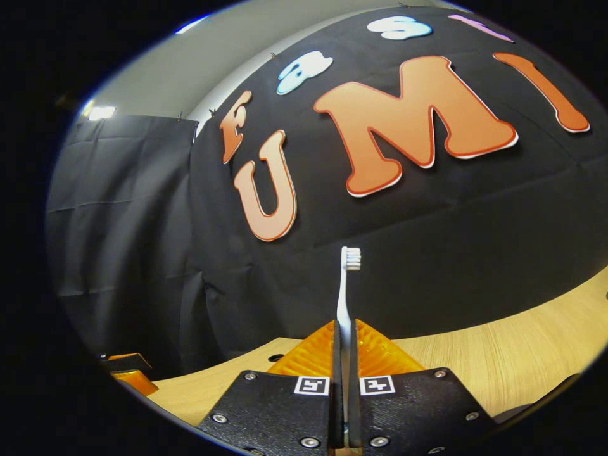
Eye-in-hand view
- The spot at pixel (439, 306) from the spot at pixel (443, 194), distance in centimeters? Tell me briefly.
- 25.4cm or so.
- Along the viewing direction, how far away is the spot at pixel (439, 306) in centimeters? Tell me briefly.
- Approximately 31.5cm.
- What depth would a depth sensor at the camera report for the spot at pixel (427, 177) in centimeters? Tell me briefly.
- I'd estimate 30.5cm.
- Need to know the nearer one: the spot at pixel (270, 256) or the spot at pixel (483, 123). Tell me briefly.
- The spot at pixel (483, 123) is closer.
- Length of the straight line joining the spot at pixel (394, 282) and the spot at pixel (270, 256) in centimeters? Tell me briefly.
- That's roughly 38.3cm.
